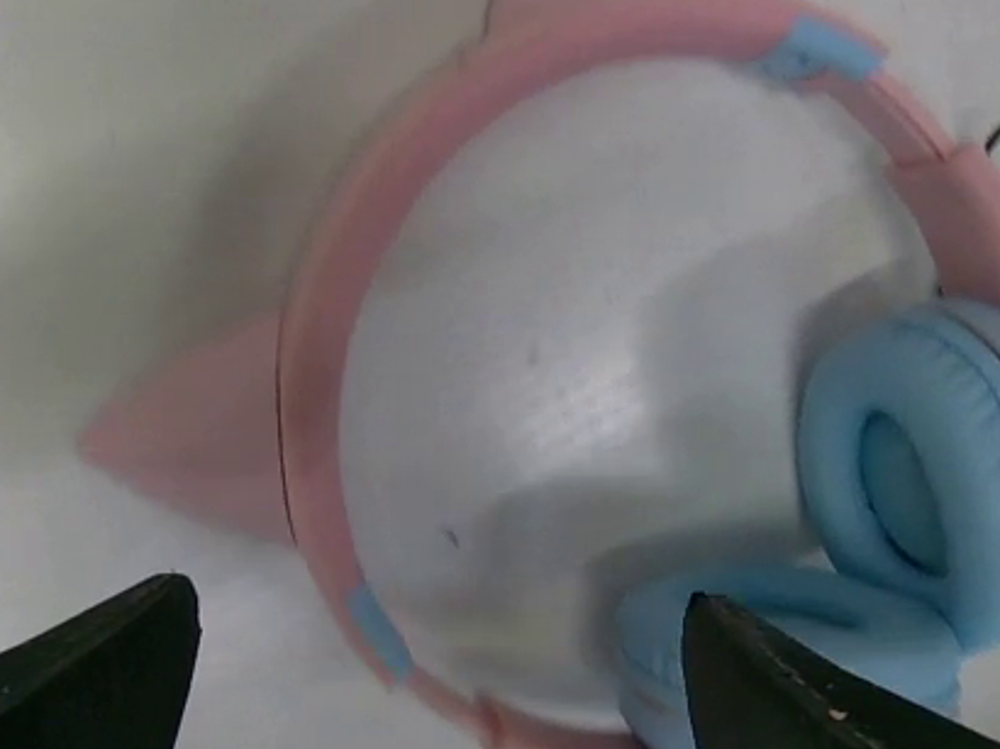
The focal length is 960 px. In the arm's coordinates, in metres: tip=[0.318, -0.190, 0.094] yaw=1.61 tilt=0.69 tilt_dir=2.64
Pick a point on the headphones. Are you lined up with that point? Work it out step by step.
Headphones: at (303, 345)
Spot straight below the gripper: (319, 482)
Gap right in the picture ≈ -0.002 m
Gap up in the picture ≈ 0.030 m
Picture right, in the arm's axes = (cos(yaw), sin(yaw)) = (cos(1.61), sin(1.61)) = (-0.039, 0.999)
Picture up, in the arm's axes = (-sin(yaw), cos(yaw)) = (-0.999, -0.039)
Move = gap right × picture right + gap up × picture up = -0.002 × (-0.039, 0.999) + 0.030 × (-0.999, -0.039) = (-0.030, -0.003) m
Target = tip + move = (0.318, -0.190) + (-0.030, -0.003) = (0.288, -0.193) m
Length of the move = √((-0.030)² + (-0.003)²) = 0.030 m
Lined up (within 0.02 m)? 0.030 ≥ 0.02, so no
